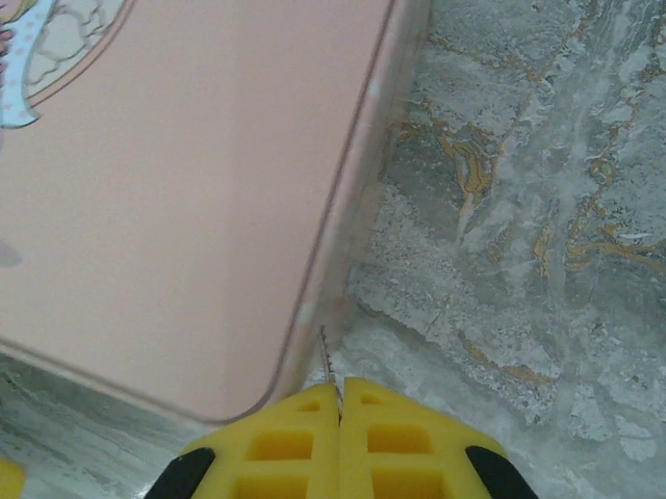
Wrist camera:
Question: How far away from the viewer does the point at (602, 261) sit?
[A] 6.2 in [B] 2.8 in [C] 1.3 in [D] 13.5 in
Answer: A

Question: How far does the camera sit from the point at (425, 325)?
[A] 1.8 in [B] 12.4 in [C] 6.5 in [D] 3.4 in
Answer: C

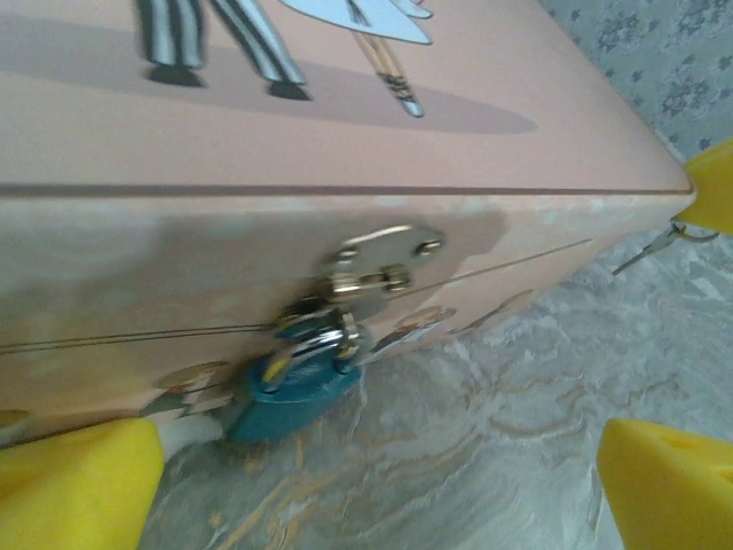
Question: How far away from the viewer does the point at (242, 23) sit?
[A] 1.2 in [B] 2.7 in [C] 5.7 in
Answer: B

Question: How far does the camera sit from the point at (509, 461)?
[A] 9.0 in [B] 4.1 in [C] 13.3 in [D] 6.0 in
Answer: D

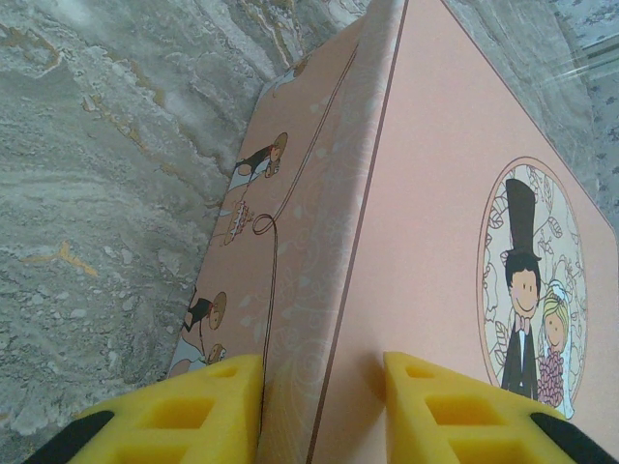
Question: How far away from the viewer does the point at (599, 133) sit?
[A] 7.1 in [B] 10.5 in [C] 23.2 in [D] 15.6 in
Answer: C

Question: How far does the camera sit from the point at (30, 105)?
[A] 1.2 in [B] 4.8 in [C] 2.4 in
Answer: B

